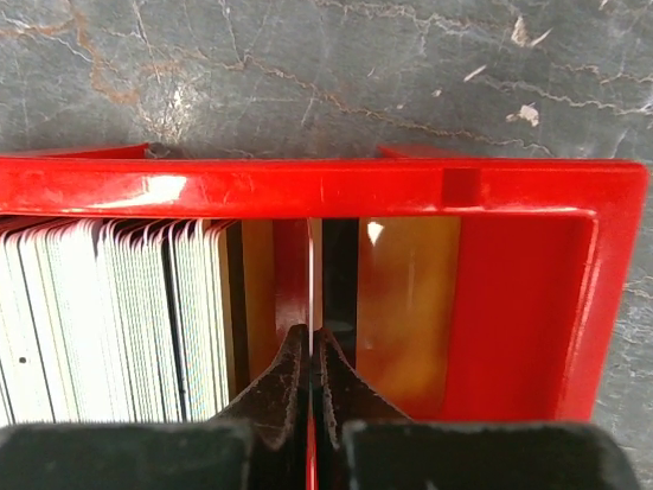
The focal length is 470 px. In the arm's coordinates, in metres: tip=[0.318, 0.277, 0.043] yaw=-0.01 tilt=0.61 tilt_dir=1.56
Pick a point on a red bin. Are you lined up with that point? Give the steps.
Red bin: pixel (295, 186)
Where the gripper would land if lowered straight down: (310, 310)
Error right in the image ≈ -0.002 m
Error up in the image ≈ 0.052 m
Image right, in the arm's axes = (cos(yaw), sin(yaw)) = (cos(-0.01), sin(-0.01)) = (1.000, -0.010)
Image up, in the arm's axes = (-sin(yaw), cos(yaw)) = (0.010, 1.000)
Move = error right * image right + error up * image up = -0.002 * (1.000, -0.010) + 0.052 * (0.010, 1.000) = (-0.001, 0.052) m
Goal = tip + move = (0.318, 0.277) + (-0.001, 0.052) = (0.317, 0.329) m
Distance to move = sqrt((-0.001)^2 + 0.052^2) = 0.052 m
Lined up (within 0.02 m)? 0.052 >= 0.02, so no
